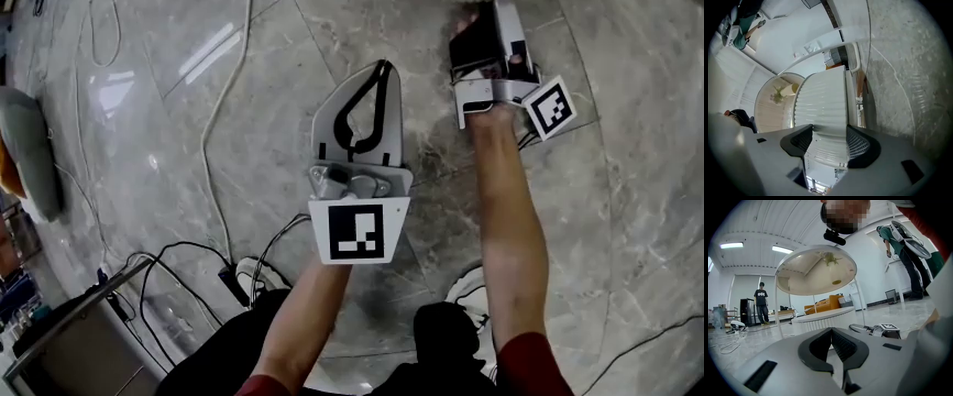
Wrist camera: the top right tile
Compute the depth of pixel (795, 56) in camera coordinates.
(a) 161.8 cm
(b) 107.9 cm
(b) 107.9 cm
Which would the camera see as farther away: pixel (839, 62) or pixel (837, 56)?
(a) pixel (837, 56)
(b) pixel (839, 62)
(b) pixel (839, 62)
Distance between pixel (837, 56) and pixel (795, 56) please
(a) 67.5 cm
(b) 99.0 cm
(b) 99.0 cm
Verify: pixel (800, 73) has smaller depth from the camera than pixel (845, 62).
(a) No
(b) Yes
(a) No
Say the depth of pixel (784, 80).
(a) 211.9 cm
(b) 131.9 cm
(a) 211.9 cm
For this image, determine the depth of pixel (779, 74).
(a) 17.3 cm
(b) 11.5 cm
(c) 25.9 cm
(c) 25.9 cm
